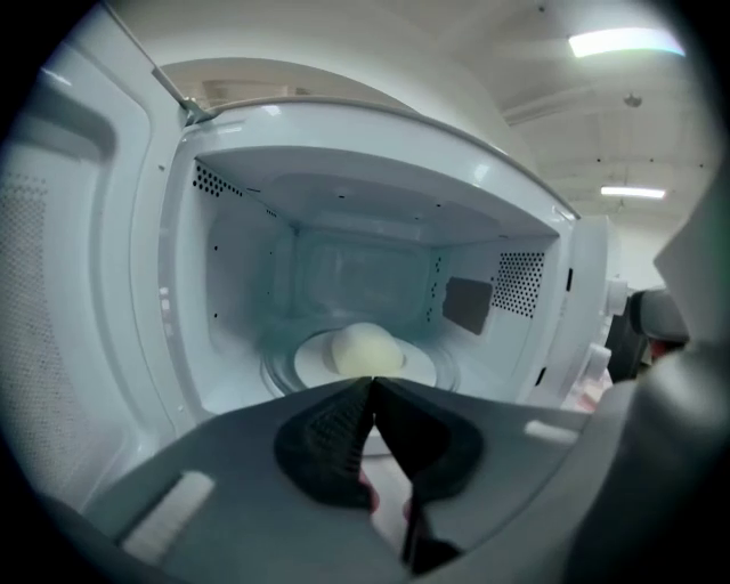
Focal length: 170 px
Check if the spot at (285, 194) is closer to camera than the spot at (499, 338). -> Yes
Camera distance of the pale round bun near (365, 348)? Use centimeters. -> Somewhere near 16.6 cm.
How far apart, point to point, are the spot at (499, 338) and the pale round bun near (365, 348)? Use centimeters. -> 15.4 cm or so.
